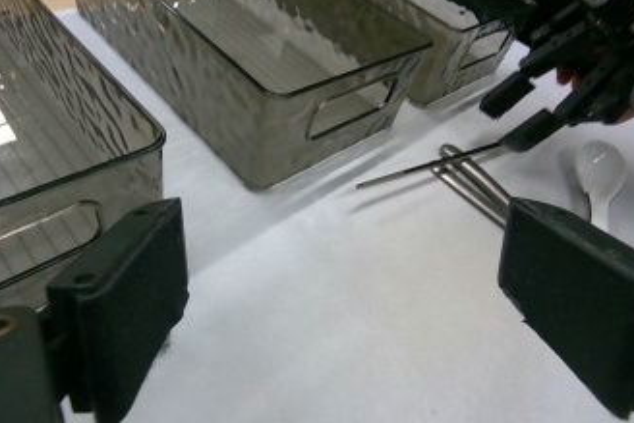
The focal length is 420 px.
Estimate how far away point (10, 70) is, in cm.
29.1
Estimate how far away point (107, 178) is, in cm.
16.4
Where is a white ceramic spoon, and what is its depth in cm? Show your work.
Location: (600, 159)
Opposite edges: (580, 186), (621, 186)
Size in the image = 621 - 580 = 41 px
True size ≈ 3.5 cm
Distance = focal length · true size / size in the image = 420 · 3.5 / 41 = 35.9 cm
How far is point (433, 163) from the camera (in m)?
0.324
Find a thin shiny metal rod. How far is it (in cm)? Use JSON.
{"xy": [474, 151], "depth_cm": 34.5}
